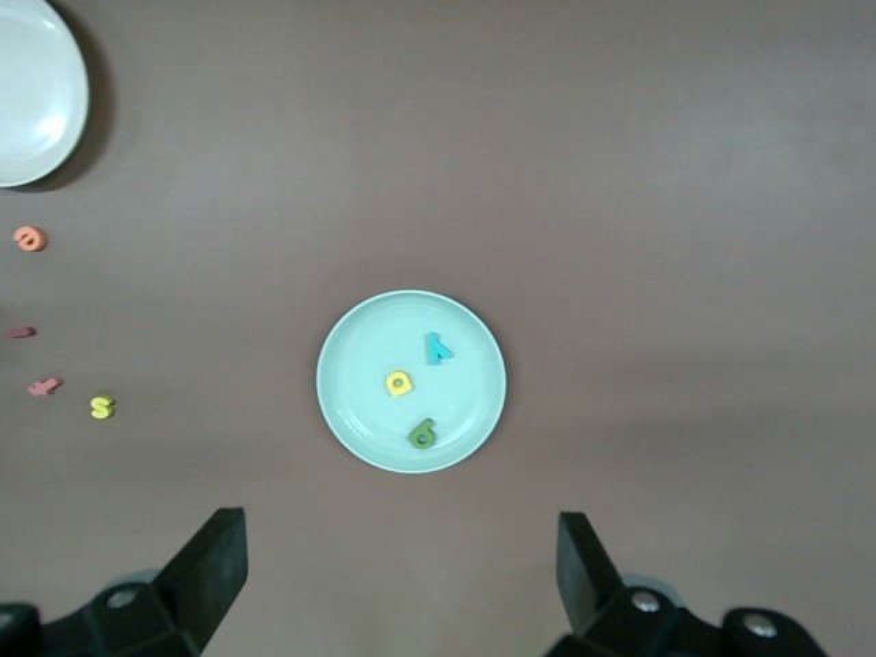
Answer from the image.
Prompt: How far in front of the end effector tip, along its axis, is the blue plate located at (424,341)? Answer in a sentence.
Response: The approach depth from the fingertips to the blue plate located at (424,341) is about 40.6 cm.

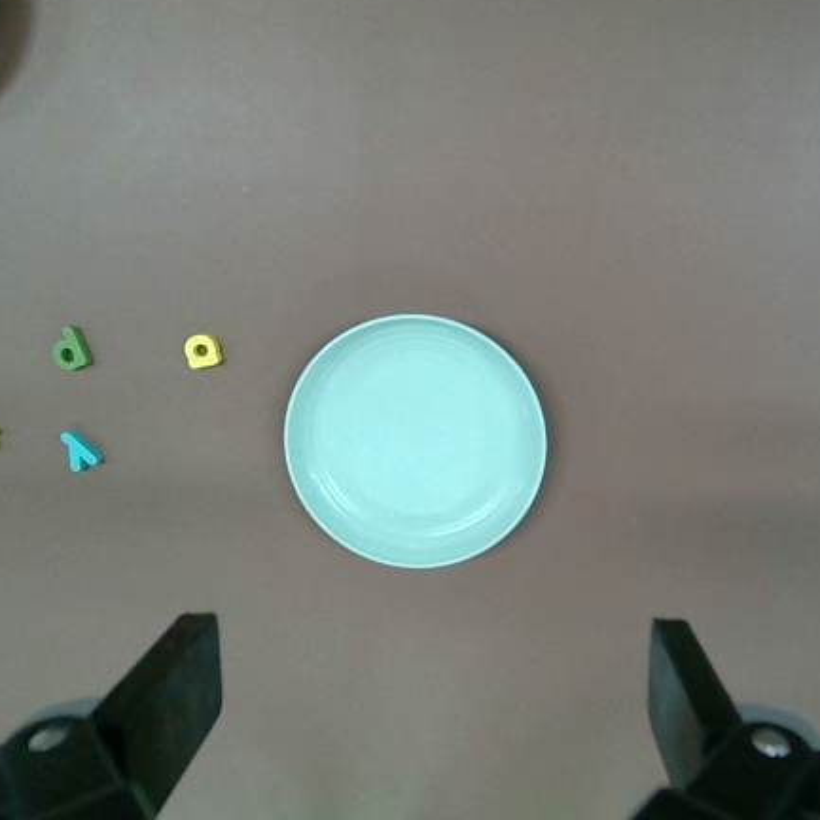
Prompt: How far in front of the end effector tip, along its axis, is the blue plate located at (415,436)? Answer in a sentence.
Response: The approach depth from the fingertips to the blue plate located at (415,436) is about 40.7 cm.

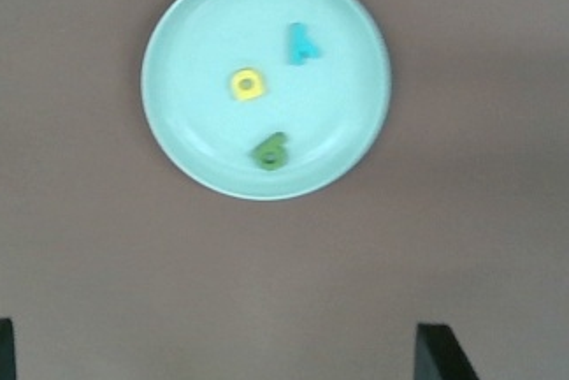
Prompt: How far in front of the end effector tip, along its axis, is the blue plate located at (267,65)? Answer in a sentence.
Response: The approach depth from the fingertips to the blue plate located at (267,65) is about 40.7 cm.

